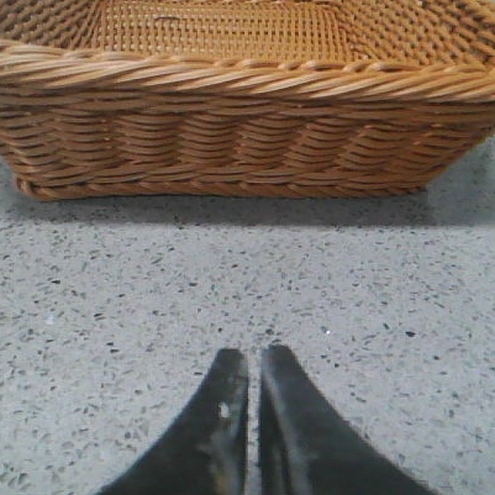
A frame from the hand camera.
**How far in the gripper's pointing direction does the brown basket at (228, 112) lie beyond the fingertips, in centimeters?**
It's 10.7 centimeters.

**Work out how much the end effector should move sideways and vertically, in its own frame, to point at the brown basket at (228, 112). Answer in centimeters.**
Shift 0.6 centimeters to the left and 4.3 centimeters up.

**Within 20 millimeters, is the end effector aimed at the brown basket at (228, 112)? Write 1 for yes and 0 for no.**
0

